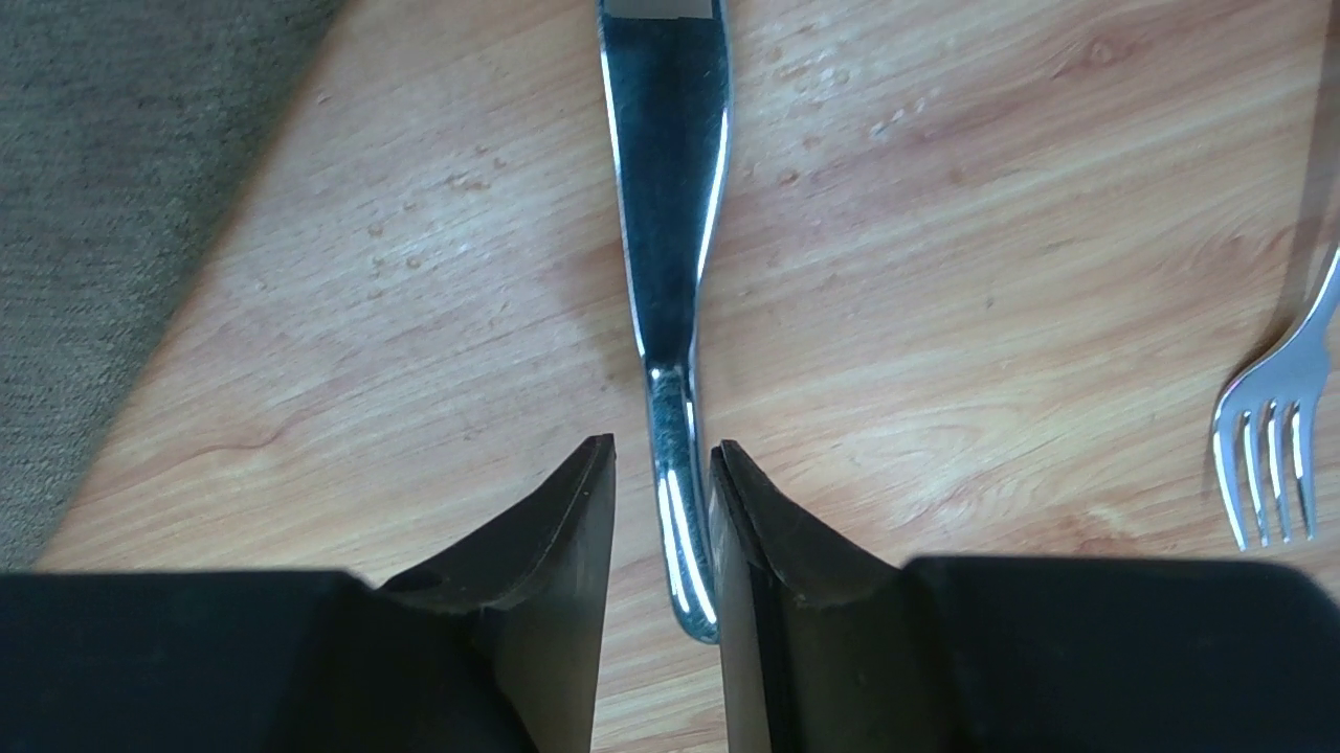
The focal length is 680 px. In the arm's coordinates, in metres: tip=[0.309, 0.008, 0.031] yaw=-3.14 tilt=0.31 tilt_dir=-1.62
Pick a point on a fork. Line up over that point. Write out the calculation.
Fork: at (1272, 393)
Spot straight below the gripper: (658, 420)
Offset right in the picture ≈ 0.152 m
Offset up in the picture ≈ 0.001 m
Picture right, in the arm's axes = (cos(yaw), sin(yaw)) = (cos(-3.14), sin(-3.14)) = (-1.000, -0.002)
Picture up, in the arm's axes = (-sin(yaw), cos(yaw)) = (0.002, -1.000)
Move = offset right · picture right + offset up · picture up = 0.152 · (-1.000, -0.002) + 0.001 · (0.002, -1.000) = (-0.152, -0.001) m
Target = tip + move = (0.309, 0.008) + (-0.152, -0.001) = (0.157, 0.007) m
Length of the move = √((-0.152)² + (-0.001)²) = 0.152 m
Already lined up (within 0.02 m)? 0.152 ≥ 0.02, so no
